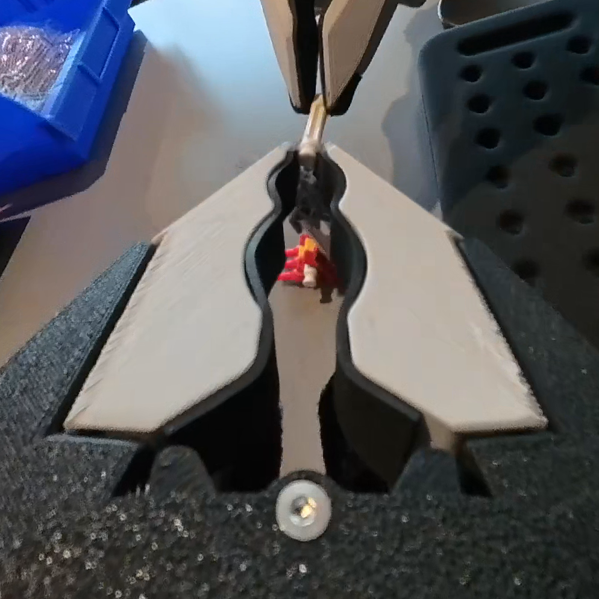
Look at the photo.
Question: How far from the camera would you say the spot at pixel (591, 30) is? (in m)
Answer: 0.195

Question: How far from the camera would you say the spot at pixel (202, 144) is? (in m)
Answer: 0.311

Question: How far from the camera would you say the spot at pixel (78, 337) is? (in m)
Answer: 0.079

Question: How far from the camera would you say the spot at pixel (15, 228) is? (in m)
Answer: 0.366

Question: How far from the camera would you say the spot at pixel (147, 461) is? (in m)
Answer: 0.067

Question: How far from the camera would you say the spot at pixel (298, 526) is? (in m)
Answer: 0.057

